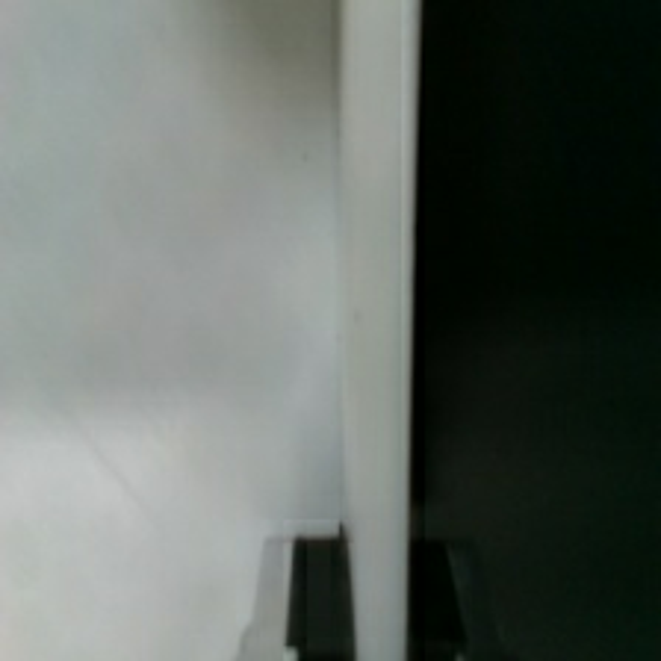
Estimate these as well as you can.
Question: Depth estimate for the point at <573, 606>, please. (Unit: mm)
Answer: The depth is 119mm.

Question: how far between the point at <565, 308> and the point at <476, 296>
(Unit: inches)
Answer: Around 0.8in.

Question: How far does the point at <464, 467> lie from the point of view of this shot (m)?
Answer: Roughly 0.109m from the viewpoint.

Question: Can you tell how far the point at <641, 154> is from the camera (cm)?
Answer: Around 8.7cm.

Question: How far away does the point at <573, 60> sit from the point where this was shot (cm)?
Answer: Estimated at 9.3cm.

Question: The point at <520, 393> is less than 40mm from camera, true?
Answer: No.

